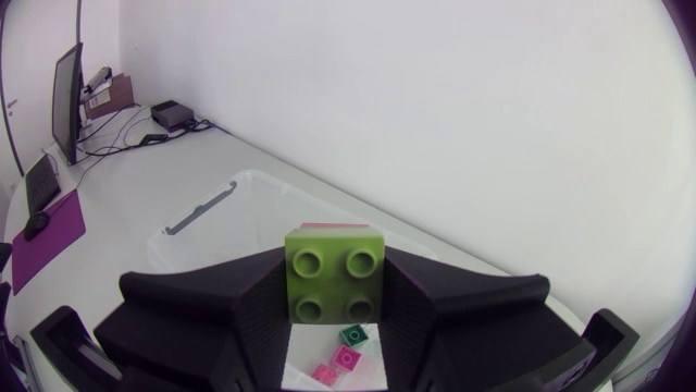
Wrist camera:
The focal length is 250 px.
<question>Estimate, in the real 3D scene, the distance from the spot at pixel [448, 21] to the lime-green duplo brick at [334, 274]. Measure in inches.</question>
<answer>Close to 16.9 inches.</answer>
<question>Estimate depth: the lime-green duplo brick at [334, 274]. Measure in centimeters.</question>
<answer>The depth is 8.2 centimeters.</answer>
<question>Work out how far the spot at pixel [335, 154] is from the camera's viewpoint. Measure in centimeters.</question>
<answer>About 58.5 centimeters from the camera.</answer>
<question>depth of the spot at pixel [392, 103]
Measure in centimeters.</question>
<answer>Close to 45.5 centimeters.</answer>
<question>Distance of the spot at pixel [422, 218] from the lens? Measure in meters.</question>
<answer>0.532 meters.</answer>
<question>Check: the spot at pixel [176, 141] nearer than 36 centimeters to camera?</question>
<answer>no</answer>
